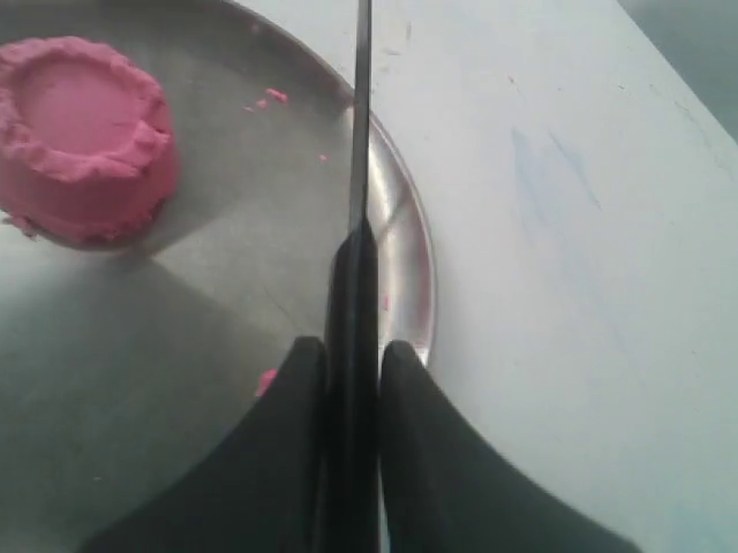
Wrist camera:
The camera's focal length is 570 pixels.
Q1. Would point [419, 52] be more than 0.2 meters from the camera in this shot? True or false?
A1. True

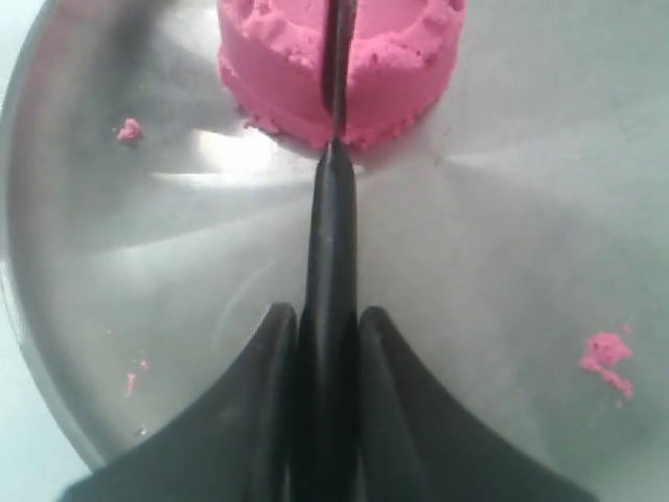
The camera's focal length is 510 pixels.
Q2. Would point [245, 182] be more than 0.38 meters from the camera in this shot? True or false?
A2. False

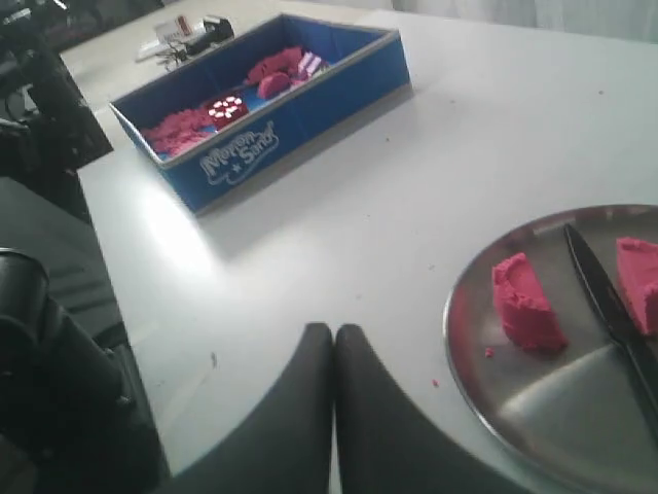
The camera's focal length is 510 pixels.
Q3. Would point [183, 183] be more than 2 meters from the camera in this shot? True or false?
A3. False

